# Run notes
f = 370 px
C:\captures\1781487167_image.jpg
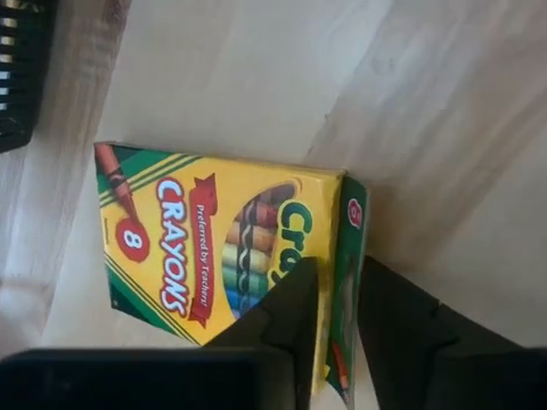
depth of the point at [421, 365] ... 59 mm.
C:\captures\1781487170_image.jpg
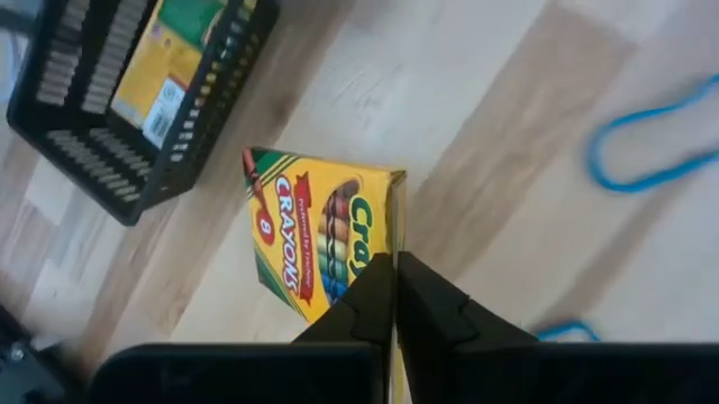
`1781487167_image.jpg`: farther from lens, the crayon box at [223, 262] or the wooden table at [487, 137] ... The crayon box.
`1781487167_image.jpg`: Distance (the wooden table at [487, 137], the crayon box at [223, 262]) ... 79 mm.
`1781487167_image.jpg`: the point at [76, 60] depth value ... 151 mm.
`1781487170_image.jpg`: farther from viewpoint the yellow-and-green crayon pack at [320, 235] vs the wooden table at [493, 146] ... The wooden table.
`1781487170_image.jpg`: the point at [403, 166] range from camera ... 201 mm.
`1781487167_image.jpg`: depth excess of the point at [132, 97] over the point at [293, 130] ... 31 mm.
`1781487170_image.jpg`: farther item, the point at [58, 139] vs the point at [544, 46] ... The point at [58, 139].
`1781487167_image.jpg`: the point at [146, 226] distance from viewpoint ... 127 mm.
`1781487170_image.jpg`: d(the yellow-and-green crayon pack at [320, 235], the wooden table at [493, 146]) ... 105 mm.
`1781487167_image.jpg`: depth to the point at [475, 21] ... 78 mm.
